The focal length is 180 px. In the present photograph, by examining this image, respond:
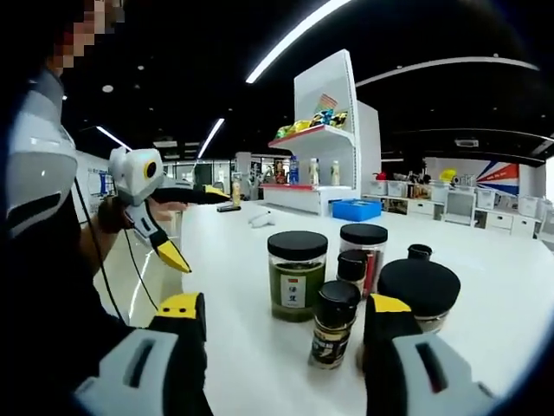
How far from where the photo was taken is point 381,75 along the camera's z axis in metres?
2.055

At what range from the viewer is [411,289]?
10.7 cm

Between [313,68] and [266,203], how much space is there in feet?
4.524

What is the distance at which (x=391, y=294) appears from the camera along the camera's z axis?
114 millimetres

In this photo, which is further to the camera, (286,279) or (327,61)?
(327,61)

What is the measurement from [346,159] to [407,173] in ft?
19.178

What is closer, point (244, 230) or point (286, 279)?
point (286, 279)

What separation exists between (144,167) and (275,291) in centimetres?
25.1

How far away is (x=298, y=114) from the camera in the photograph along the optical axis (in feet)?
5.305

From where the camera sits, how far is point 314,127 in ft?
3.402

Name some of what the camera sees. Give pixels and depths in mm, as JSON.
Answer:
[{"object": "small spice bottle", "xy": [333, 323], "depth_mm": 130}]

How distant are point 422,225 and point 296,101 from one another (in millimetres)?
1577

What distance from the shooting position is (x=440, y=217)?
5.608 feet

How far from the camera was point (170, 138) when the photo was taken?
16.103 ft

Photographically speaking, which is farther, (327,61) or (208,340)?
(327,61)

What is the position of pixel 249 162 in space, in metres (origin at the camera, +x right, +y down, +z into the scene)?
(-1.280, -1.620, 6.185)

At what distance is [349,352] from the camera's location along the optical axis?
0.539ft

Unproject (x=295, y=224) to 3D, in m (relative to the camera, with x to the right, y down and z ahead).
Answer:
(0.044, 0.075, 0.849)
